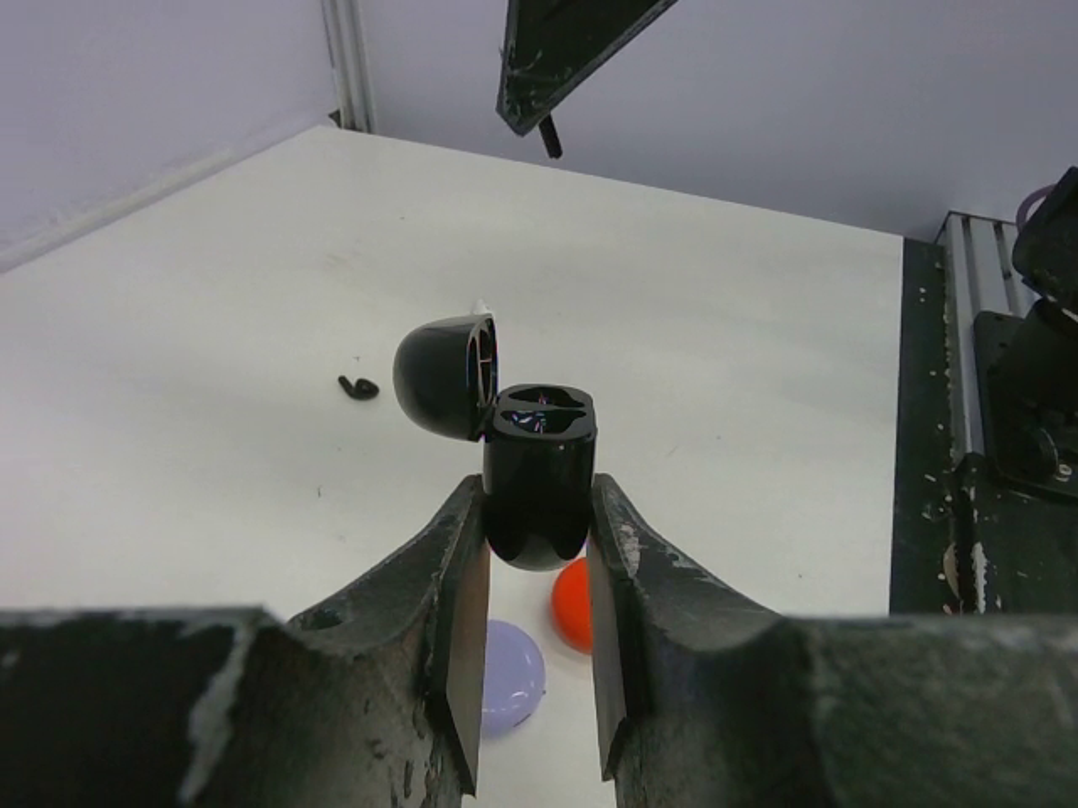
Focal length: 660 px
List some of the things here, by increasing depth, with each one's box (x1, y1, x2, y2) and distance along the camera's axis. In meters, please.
- small black object: [394, 315, 596, 569], 0.118 m
- blue round object: [482, 619, 546, 737], 0.277 m
- small black object: [339, 375, 379, 401], 0.434 m

